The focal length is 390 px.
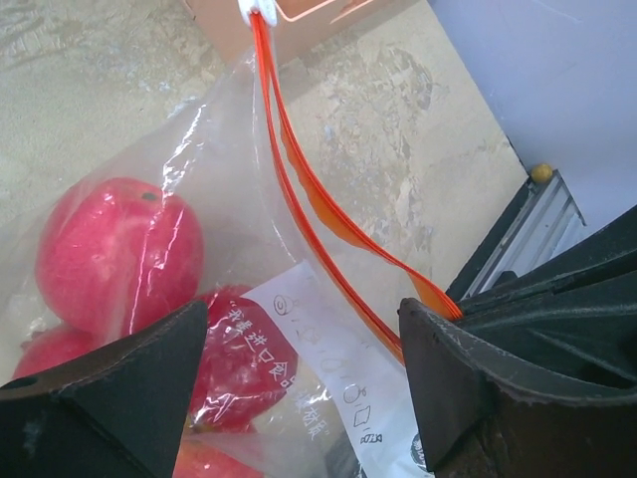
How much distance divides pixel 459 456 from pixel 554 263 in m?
0.10

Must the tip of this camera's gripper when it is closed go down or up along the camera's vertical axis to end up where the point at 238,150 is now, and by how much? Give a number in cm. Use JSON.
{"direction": "up", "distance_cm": 9.7}

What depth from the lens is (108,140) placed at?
0.27 meters

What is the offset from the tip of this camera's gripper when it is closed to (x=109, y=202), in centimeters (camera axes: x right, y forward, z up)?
(-9.8, 4.2, 4.5)

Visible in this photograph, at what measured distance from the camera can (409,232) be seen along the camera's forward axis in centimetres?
39.9

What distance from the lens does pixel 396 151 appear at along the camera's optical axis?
40.7 centimetres

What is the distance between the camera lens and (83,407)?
0.229ft

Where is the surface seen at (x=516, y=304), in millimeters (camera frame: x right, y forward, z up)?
(75, 150, -24)

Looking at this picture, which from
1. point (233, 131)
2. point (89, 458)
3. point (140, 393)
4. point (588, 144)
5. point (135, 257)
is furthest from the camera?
point (588, 144)

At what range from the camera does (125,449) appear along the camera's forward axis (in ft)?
0.28

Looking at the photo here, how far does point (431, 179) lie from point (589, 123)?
9.40 inches

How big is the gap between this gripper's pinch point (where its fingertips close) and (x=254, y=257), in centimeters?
15.9

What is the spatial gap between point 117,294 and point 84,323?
0.067 ft

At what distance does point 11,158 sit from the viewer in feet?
0.78

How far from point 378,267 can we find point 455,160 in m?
0.18

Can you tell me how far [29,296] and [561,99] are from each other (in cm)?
58.3

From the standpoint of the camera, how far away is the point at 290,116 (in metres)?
0.35

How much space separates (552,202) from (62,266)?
578 millimetres

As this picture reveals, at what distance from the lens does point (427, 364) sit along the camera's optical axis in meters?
0.11

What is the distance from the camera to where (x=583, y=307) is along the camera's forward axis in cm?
13.7

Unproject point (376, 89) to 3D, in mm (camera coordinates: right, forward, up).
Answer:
(56, 405, 161)

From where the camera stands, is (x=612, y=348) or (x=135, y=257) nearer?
(x=612, y=348)

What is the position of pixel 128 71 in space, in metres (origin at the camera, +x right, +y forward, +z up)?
(-0.142, 0.280, 0.125)

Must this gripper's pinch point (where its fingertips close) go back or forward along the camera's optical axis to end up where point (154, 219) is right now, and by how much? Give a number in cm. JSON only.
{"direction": "forward", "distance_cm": 4.4}

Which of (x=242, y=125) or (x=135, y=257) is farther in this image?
(x=242, y=125)

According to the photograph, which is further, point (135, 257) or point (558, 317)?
point (135, 257)

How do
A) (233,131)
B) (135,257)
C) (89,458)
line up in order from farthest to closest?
(233,131), (135,257), (89,458)
